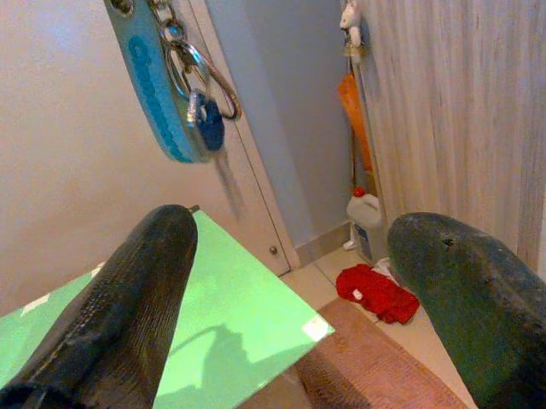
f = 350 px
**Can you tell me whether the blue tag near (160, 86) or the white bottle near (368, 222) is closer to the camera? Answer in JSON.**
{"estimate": "blue tag"}

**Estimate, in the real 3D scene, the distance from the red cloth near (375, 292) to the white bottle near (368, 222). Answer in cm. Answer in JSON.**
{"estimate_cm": 21.0}

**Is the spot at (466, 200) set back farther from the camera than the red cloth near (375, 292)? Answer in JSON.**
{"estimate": false}

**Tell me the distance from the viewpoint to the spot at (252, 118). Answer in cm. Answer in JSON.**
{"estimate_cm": 103.7}

